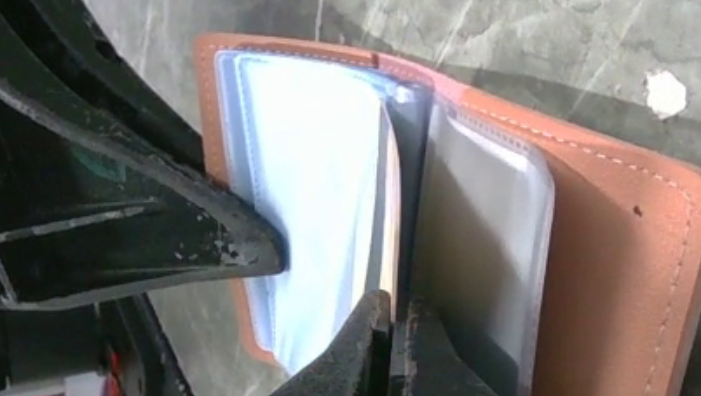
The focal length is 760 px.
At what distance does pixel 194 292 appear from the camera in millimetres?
345

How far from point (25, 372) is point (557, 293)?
1.289 ft

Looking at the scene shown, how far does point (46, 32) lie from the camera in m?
0.23

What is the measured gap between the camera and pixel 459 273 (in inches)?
5.72

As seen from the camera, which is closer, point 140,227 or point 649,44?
point 649,44

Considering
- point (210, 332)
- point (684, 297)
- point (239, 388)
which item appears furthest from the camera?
point (210, 332)

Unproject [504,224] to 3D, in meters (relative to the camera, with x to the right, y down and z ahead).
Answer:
(0.027, 0.005, 0.128)

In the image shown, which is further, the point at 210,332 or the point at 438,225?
the point at 210,332

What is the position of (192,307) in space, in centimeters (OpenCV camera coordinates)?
(-7.0, 5.0, 35.1)

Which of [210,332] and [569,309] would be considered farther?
[210,332]

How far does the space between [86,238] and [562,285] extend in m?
0.15

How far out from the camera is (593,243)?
115mm

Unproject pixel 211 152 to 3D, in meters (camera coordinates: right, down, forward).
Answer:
(-0.038, -0.013, 0.218)

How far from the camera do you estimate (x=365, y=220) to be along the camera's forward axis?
0.18 meters

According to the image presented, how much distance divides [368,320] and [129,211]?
113 mm

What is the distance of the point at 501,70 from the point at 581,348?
0.05 metres

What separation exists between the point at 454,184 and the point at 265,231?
0.264 feet

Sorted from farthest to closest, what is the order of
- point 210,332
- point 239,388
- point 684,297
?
point 210,332
point 239,388
point 684,297

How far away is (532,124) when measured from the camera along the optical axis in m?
0.13

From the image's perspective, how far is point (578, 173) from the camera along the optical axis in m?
0.12

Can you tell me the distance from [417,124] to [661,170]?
6.4cm

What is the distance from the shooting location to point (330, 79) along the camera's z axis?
17.6 cm

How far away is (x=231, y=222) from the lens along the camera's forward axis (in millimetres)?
211
